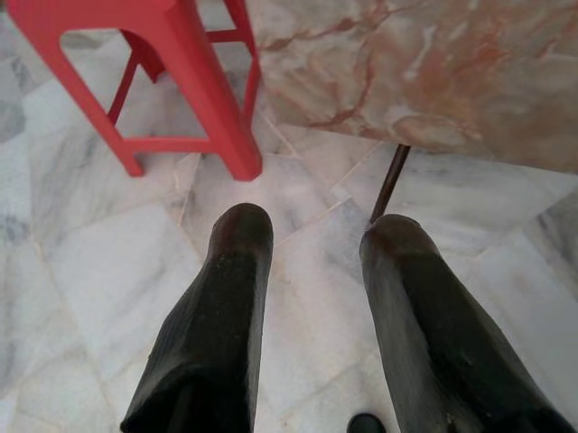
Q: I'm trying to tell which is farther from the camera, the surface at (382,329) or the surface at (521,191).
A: The surface at (521,191).
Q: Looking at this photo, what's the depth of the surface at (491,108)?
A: 0.446 m.
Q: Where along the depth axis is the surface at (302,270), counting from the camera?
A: 0.752 m.
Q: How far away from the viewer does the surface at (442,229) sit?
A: 0.752 m.
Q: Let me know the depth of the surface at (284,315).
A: 0.719 m.
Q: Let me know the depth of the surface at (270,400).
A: 0.659 m.
